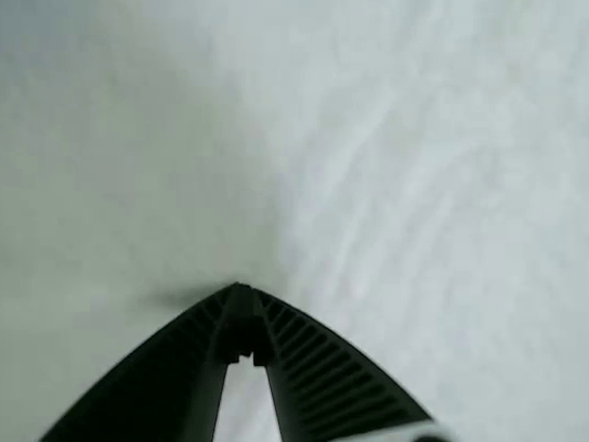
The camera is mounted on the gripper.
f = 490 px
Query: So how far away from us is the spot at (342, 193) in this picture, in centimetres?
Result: Around 12 centimetres.
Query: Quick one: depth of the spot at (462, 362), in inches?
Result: Around 5 inches.
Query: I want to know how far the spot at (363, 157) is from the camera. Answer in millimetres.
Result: Around 118 millimetres.
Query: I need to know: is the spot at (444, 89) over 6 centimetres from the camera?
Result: Yes.
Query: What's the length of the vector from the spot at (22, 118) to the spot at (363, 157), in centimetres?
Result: Around 8 centimetres.
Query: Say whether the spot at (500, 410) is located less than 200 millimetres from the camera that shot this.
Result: Yes.
